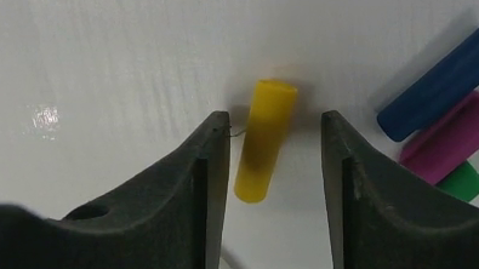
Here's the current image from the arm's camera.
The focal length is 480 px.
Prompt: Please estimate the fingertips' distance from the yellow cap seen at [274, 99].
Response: 0.013m

